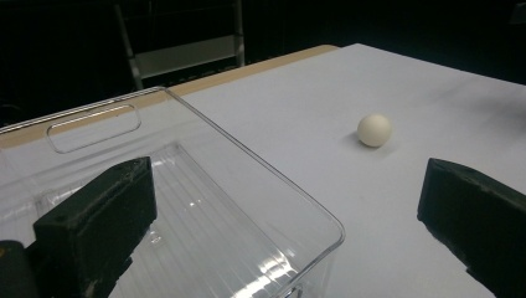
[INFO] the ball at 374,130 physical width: 41 millimeters.
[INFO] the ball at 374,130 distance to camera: 320 millimeters.
